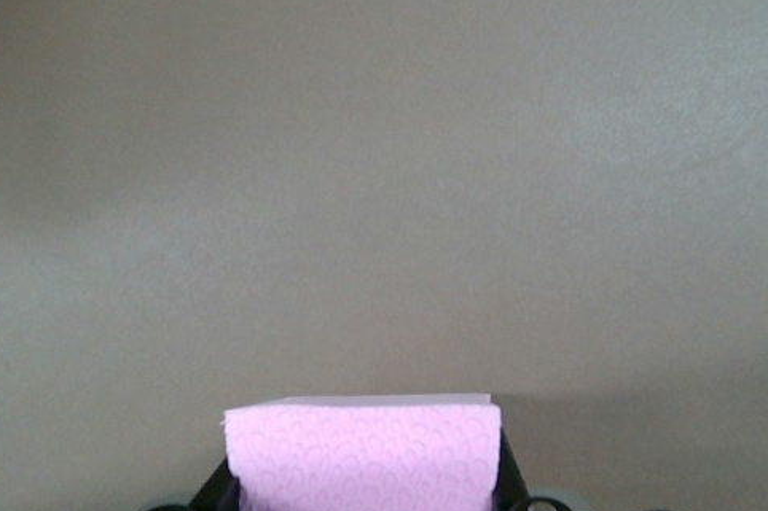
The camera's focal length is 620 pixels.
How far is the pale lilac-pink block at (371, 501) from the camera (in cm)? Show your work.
Real size ≈ 5.1 cm
Opposite edges: (241, 505), (491, 499)
Size in the image = √((491 − 241)² + (505 − 499)²) = 250 px
Depth = focal length × real size ÷ size in the image = 620 × 5.1 ÷ 250 = 12.6 cm
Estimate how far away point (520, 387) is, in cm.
19.8
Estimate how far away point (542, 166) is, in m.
0.21
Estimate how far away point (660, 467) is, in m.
0.19
